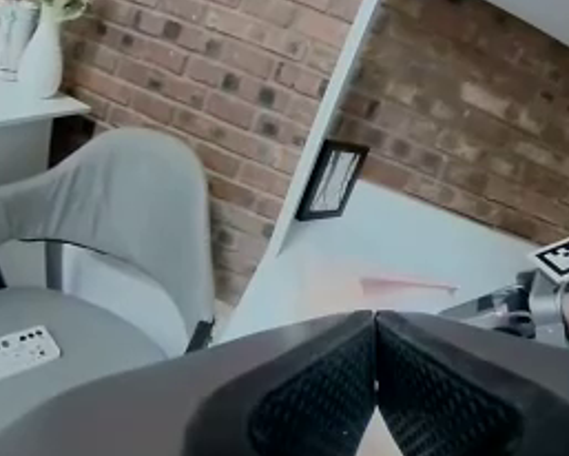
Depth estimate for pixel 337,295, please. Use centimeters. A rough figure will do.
35 cm
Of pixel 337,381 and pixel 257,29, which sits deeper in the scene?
pixel 257,29
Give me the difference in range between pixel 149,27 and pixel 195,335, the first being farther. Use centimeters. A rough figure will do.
19 cm
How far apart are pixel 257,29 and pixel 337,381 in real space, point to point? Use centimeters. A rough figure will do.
70 cm
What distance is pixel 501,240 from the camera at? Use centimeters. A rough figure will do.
63 cm
